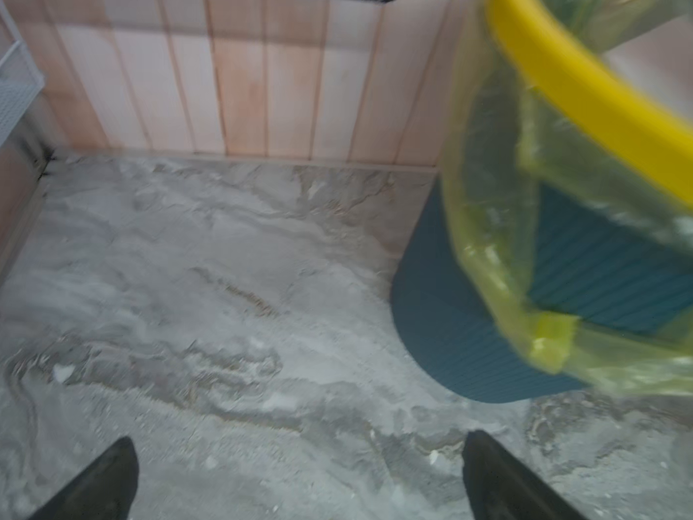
Of the point at <428, 359> and the point at <377, 229>, the one in front from the camera's view is the point at <428, 359>.
Looking at the point at <543, 153> and the point at <258, 418>, what sits nearer the lens is the point at <543, 153>.
The distance between the lens and the point at <589, 220> is 16.4 cm.
Measured from the camera, the point at <614, 510> is 34.9 cm away.
From the lens, the point at <452, 398> is about 37.2 cm away.
